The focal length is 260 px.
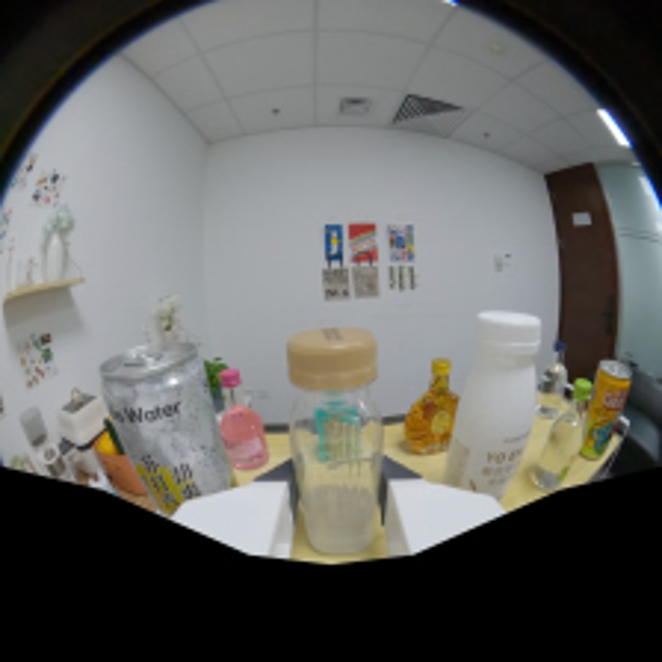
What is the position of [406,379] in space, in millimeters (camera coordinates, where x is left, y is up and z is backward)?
(-632, -395, -2088)

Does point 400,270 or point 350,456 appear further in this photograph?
point 400,270

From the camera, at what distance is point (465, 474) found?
0.393 ft

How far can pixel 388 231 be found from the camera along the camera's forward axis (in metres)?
1.835

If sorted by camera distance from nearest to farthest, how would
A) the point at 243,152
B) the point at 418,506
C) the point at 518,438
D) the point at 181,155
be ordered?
the point at 418,506 < the point at 518,438 < the point at 181,155 < the point at 243,152

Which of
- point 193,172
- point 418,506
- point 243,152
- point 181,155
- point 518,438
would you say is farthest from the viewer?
point 243,152

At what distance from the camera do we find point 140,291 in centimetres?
101.4

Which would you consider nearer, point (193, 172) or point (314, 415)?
point (314, 415)

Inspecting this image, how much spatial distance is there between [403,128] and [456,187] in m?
0.700

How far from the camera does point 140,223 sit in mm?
949

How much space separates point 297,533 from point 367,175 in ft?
6.974

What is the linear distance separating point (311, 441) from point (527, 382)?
0.360ft

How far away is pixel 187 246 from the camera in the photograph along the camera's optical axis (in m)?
1.522

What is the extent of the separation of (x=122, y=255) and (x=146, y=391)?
1232 mm

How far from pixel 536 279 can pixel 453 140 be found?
1608 mm

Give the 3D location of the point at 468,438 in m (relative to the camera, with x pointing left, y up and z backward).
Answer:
(-0.076, -0.059, -0.120)

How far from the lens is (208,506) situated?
6.6cm

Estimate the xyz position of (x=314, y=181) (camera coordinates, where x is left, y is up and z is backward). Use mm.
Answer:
(125, 1154, -1729)

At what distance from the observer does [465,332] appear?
6.673ft

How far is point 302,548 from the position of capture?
12.8 cm

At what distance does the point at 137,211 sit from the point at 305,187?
4.082ft

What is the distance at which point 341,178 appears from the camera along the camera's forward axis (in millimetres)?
1734

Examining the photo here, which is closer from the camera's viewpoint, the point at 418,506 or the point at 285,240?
the point at 418,506
